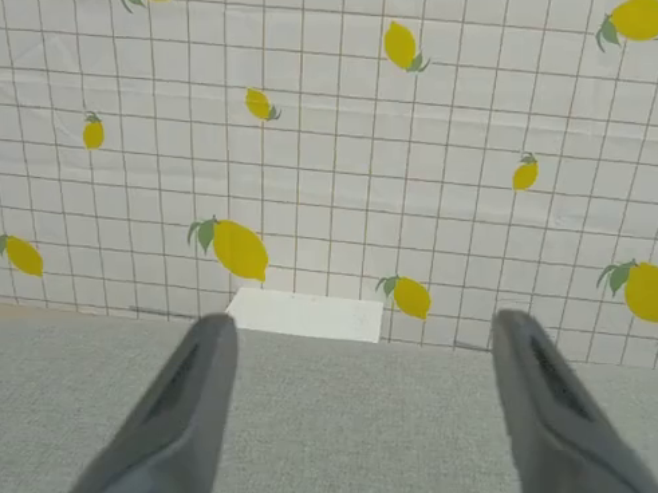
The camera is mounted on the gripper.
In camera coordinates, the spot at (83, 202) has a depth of 981 mm.
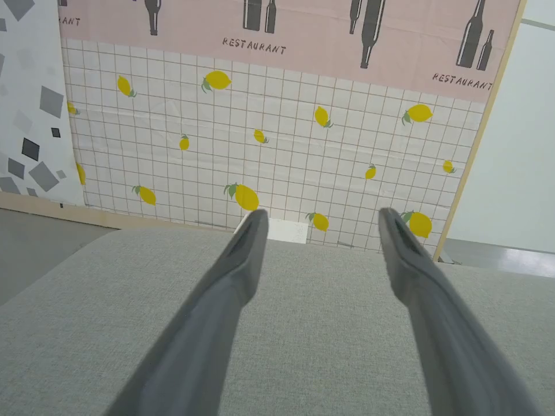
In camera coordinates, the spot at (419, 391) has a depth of 234 mm.
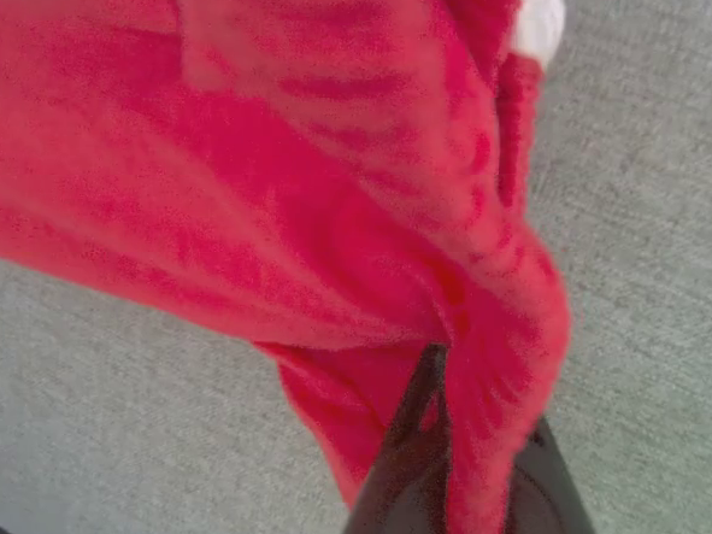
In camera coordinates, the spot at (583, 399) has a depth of 106 mm.
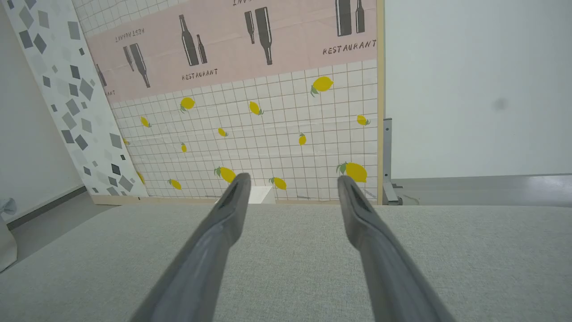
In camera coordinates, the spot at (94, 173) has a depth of 1343 mm.
